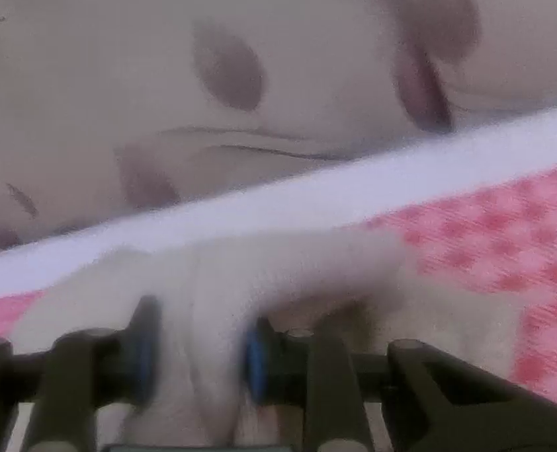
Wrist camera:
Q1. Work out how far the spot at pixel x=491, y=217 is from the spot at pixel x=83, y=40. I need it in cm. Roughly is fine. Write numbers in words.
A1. Thirty-three centimetres.

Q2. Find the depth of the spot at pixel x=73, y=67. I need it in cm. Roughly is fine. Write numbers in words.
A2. Thirty-seven centimetres.

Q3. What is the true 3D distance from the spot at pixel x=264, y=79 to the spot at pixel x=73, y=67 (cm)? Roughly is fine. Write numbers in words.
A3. Sixteen centimetres.

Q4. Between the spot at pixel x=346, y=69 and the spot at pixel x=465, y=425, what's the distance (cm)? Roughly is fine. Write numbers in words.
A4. Thirty-three centimetres.

